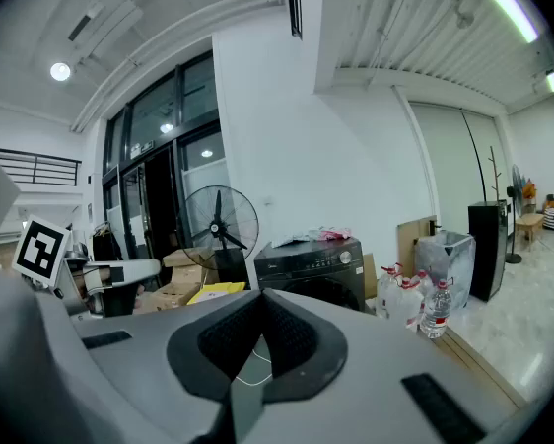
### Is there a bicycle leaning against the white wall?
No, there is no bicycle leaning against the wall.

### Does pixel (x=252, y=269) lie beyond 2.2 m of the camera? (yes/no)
No

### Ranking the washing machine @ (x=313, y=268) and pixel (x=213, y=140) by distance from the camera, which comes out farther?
I'd go with pixel (x=213, y=140).

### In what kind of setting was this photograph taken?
An indoor room with white walls

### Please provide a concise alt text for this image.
A wide-angle view past a gripper's dark fingers shows a black fan, a dark front-loading appliance and plastic bottles.

